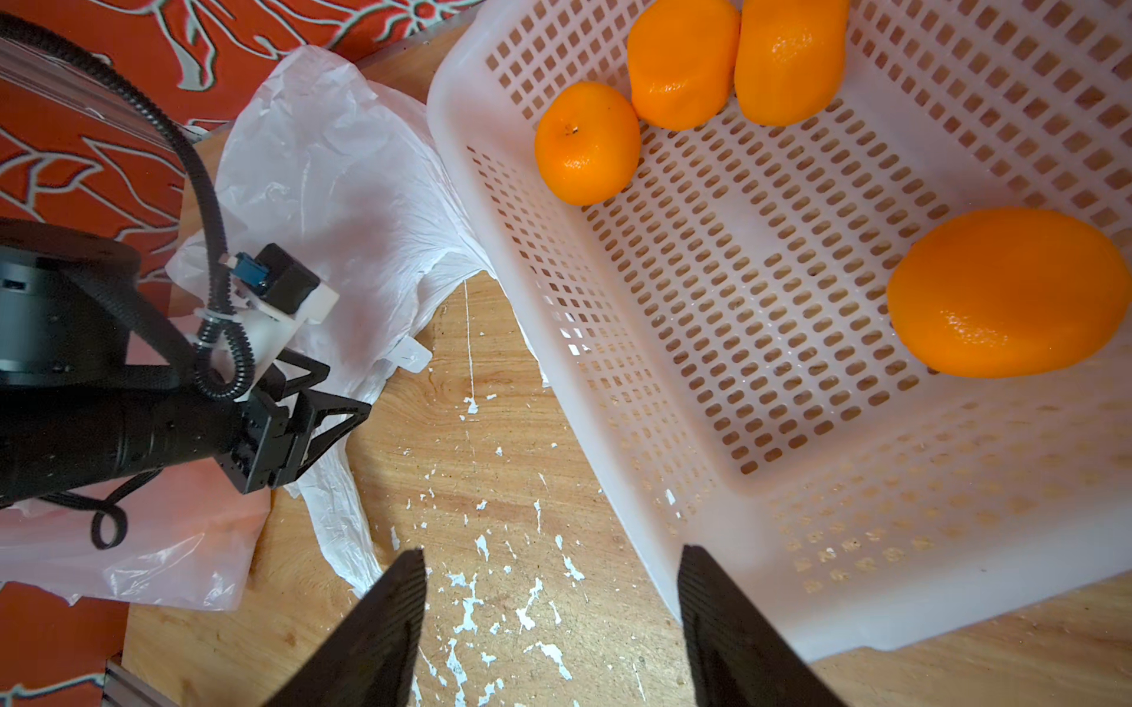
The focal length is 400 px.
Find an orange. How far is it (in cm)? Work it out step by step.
Location: (1012, 286)
Edges: (1002, 209), (1018, 375)
Size in the image = √((1018 - 1002)² + (375 - 209)²) = 167 px
Actual size ≈ 7.0 cm
Depth = focal length × actual size / size in the image = 400 × 7.0 / 167 = 16.8 cm
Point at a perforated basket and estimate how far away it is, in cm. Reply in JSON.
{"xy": [898, 499], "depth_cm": 17.6}
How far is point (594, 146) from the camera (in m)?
0.263
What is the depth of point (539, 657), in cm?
29.6
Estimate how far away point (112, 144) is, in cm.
58.7
